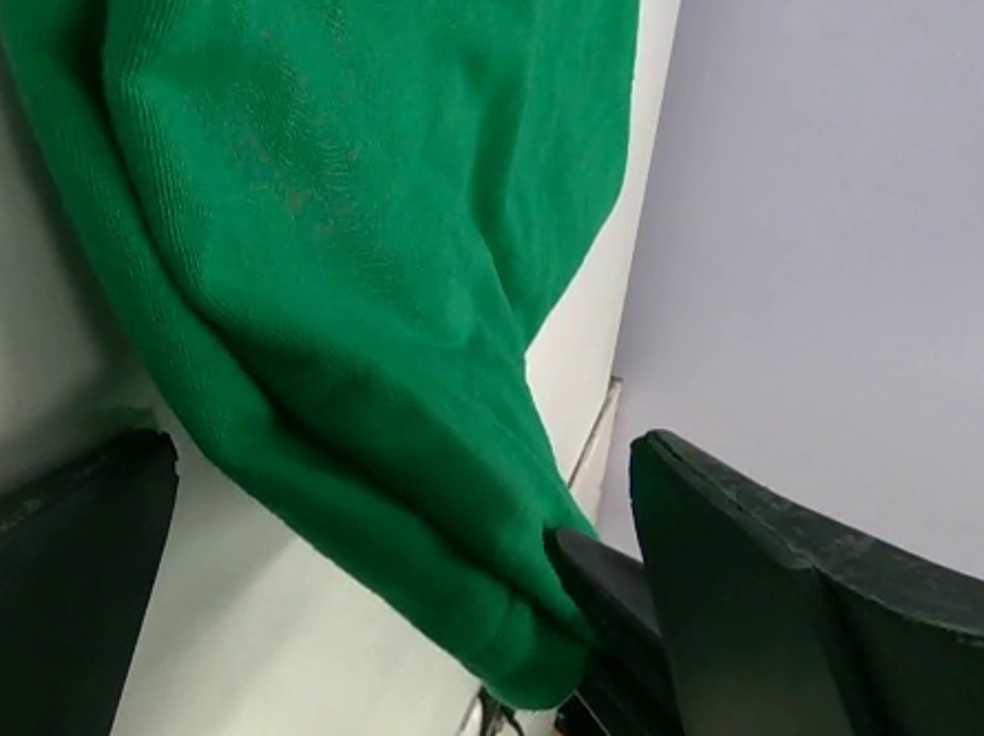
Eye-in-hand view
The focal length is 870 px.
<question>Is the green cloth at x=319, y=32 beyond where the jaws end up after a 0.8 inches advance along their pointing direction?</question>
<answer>yes</answer>
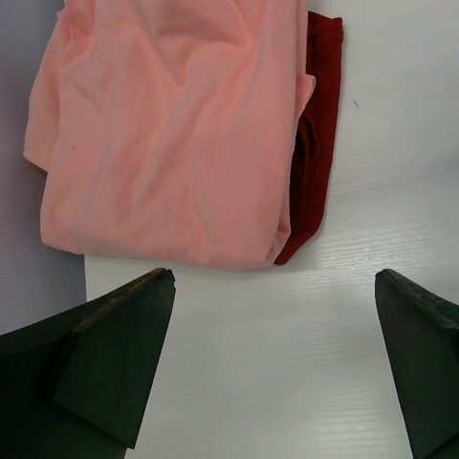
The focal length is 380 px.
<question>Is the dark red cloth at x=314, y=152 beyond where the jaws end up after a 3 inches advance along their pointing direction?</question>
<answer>yes</answer>
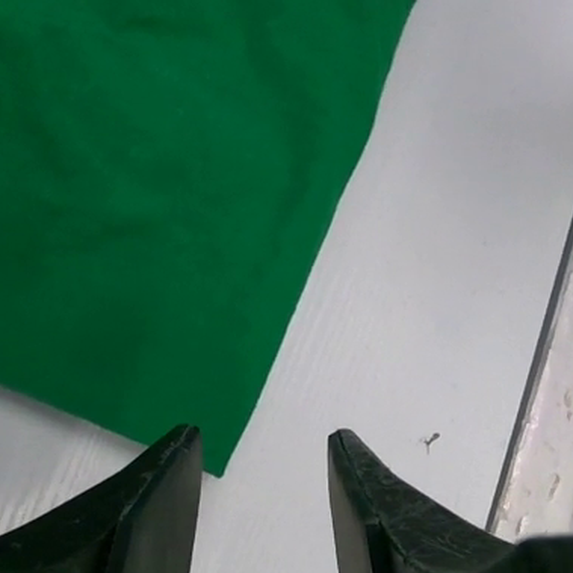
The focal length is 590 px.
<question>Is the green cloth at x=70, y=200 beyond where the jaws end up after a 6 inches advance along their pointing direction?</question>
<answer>no</answer>
